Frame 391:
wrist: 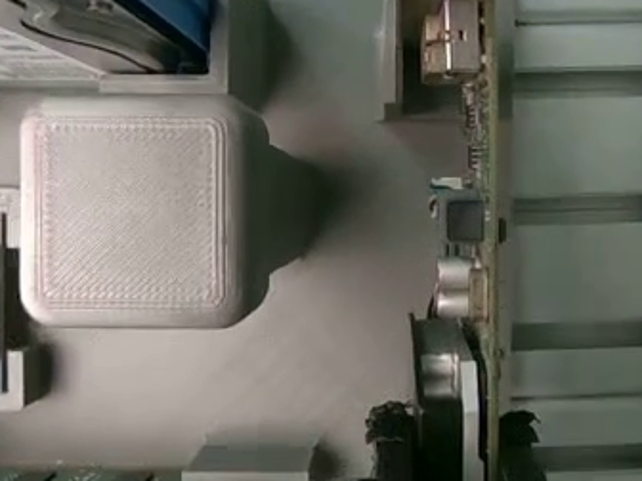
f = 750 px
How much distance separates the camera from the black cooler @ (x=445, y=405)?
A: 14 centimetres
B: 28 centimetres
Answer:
A
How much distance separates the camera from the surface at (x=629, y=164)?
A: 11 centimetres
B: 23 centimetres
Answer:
B
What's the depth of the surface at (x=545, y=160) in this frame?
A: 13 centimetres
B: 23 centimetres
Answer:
B
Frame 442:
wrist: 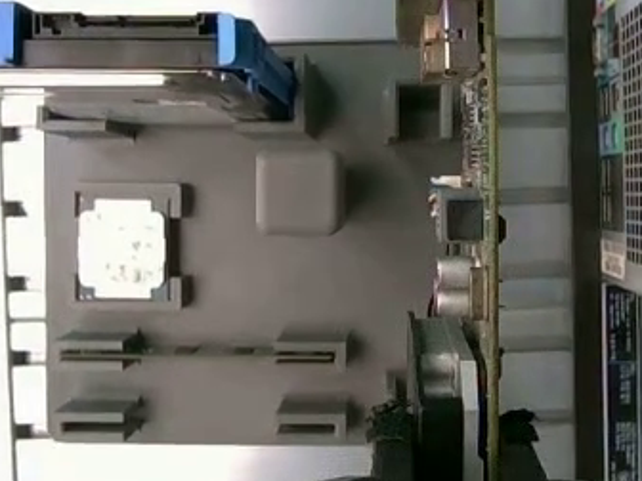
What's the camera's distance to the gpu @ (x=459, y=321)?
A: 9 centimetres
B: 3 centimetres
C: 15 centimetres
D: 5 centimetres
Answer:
C
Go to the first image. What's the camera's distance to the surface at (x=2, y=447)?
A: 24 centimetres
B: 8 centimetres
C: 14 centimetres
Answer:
A
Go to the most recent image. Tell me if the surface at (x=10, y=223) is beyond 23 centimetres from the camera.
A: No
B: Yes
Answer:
B
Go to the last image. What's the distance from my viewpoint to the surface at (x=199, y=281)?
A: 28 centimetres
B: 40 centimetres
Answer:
B
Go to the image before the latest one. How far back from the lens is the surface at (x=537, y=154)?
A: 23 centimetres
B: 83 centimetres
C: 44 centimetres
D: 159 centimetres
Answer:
A
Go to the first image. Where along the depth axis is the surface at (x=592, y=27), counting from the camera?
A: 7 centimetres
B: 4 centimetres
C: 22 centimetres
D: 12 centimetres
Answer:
C
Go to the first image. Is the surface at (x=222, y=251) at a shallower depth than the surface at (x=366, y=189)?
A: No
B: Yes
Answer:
B
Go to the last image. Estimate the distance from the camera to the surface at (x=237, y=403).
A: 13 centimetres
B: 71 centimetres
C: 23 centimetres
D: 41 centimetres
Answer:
D
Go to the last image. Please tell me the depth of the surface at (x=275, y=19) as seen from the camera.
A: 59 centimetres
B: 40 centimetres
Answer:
B
